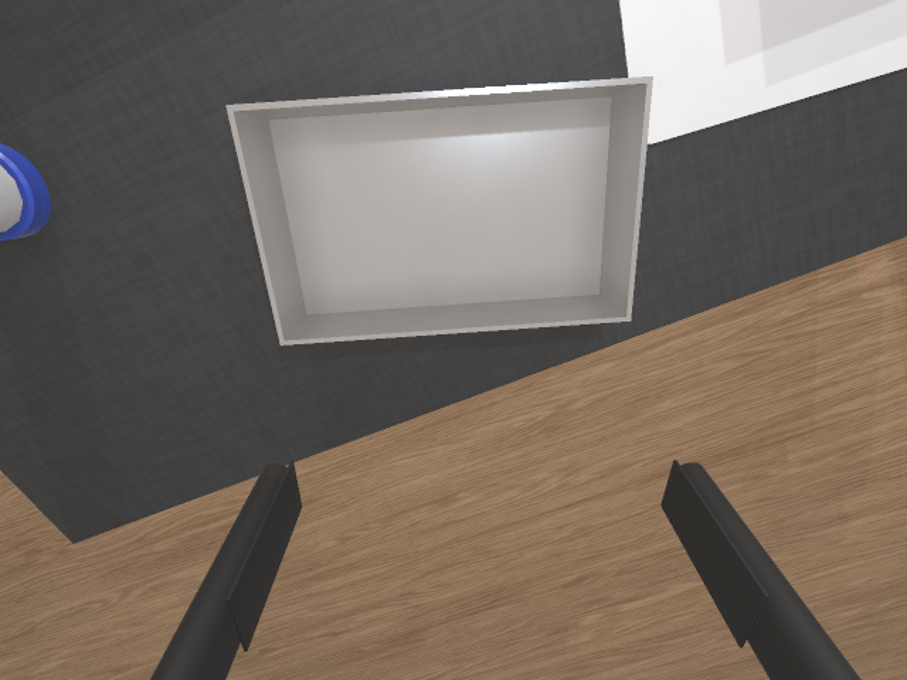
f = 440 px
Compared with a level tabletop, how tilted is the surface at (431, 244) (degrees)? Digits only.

0

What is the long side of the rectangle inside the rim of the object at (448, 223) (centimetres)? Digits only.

32.0

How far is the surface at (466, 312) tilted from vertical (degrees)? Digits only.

0

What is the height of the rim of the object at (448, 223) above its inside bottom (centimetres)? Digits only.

7.6

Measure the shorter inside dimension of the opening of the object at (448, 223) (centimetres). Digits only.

19.1

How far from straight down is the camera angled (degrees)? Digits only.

22

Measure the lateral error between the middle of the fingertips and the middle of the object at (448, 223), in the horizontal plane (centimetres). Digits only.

3.5

